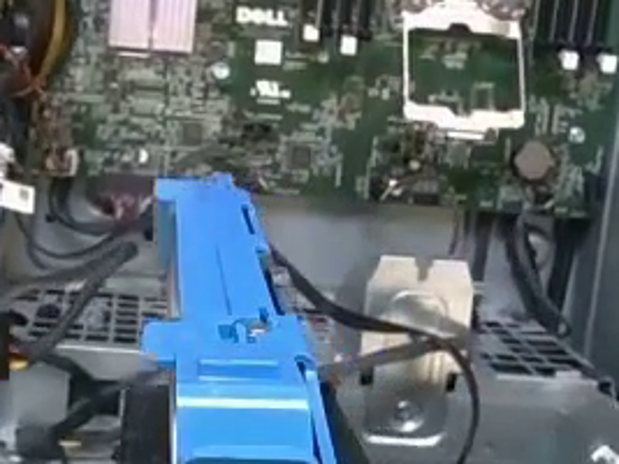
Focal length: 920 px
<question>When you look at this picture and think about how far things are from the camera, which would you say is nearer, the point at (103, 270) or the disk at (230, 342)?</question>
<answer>The nearer one is the disk at (230, 342).</answer>
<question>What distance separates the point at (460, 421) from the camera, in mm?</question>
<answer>I'd estimate 450mm.</answer>
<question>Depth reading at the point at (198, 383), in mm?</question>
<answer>About 132mm.</answer>
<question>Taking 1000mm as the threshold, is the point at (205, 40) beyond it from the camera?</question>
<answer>No.</answer>
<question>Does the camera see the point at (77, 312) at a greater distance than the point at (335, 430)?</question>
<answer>Yes.</answer>
